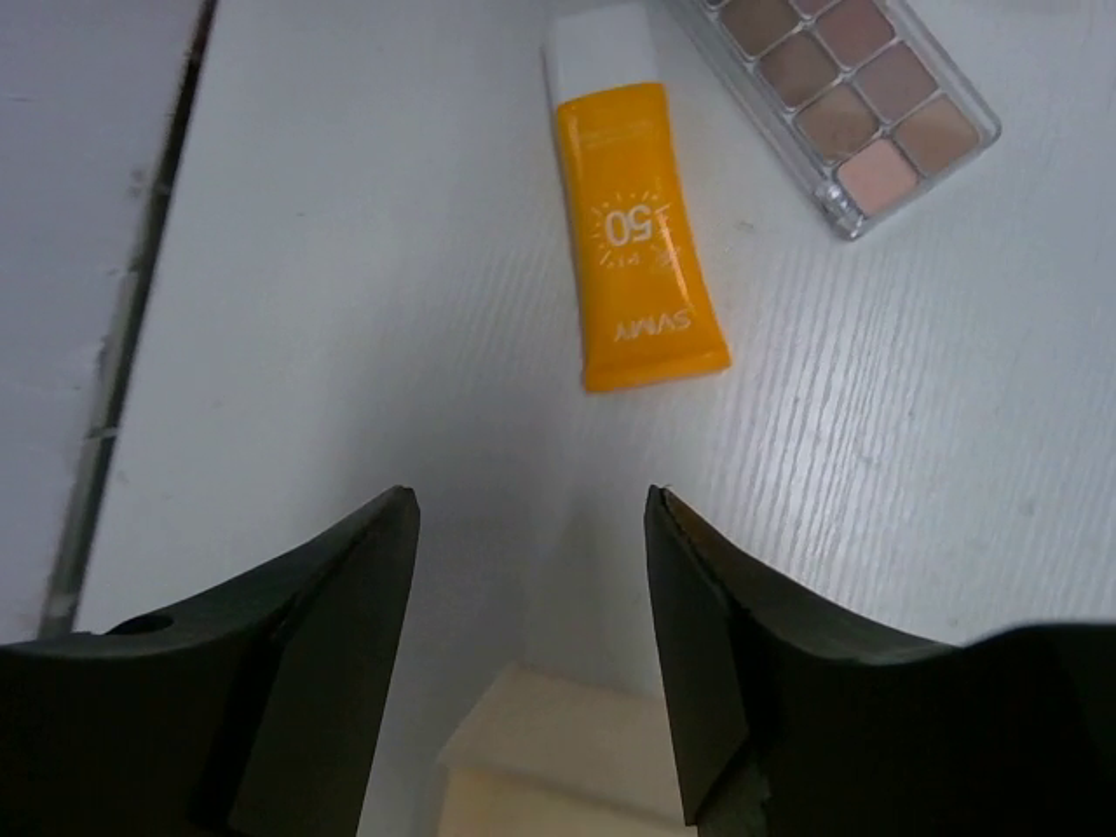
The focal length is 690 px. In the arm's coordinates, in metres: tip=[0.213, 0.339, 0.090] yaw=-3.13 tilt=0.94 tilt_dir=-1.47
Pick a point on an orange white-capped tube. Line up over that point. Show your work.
Orange white-capped tube: at (649, 321)
Going straight down, the gripper lands at: (565, 491)
Gap right in the picture: about 0.027 m
Gap up in the picture: about 0.053 m
Picture right, in the arm's axes = (cos(yaw), sin(yaw)) = (cos(-3.13), sin(-3.13)) = (-1.000, -0.012)
Picture up, in the arm's axes = (-sin(yaw), cos(yaw)) = (0.012, -1.000)
Move = gap right * picture right + gap up * picture up = 0.027 * (-1.000, -0.012) + 0.053 * (0.012, -1.000) = (-0.026, -0.053) m
Target = tip + move = (0.213, 0.339) + (-0.026, -0.053) = (0.187, 0.286) m
Distance to move = sqrt((-0.026)^2 + (-0.053)^2) = 0.059 m
Lined up before moving (within 0.02 m)? 0.059 >= 0.02, so no
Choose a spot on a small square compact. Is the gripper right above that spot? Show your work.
Small square compact: at (869, 114)
Going straight down, the gripper lands at: (565, 491)
Gap right in the picture: about 0.094 m
Gap up in the picture: about 0.118 m
Picture right, in the arm's axes = (cos(yaw), sin(yaw)) = (cos(-3.13), sin(-3.13)) = (-1.000, -0.012)
Picture up, in the arm's axes = (-sin(yaw), cos(yaw)) = (0.012, -1.000)
Move = gap right * picture right + gap up * picture up = 0.094 * (-1.000, -0.012) + 0.118 * (0.012, -1.000) = (-0.093, -0.119) m
Target = tip + move = (0.213, 0.339) + (-0.093, -0.119) = (0.120, 0.220) m
Distance to move = sqrt((-0.093)^2 + (-0.119)^2) = 0.151 m
Lined up (within 0.02 m)? 0.151 >= 0.02, so no
